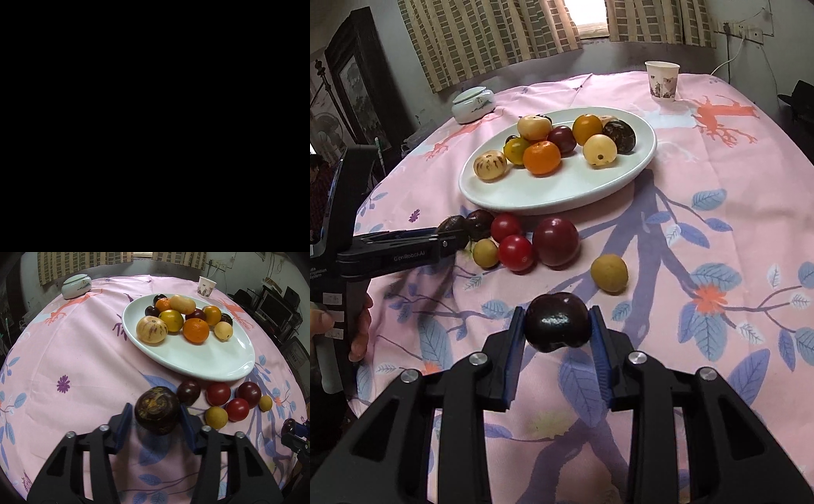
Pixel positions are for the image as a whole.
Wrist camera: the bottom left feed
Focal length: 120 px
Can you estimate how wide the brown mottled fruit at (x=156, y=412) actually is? ~4.5 centimetres
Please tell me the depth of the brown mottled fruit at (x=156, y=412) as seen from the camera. ~10.1 centimetres
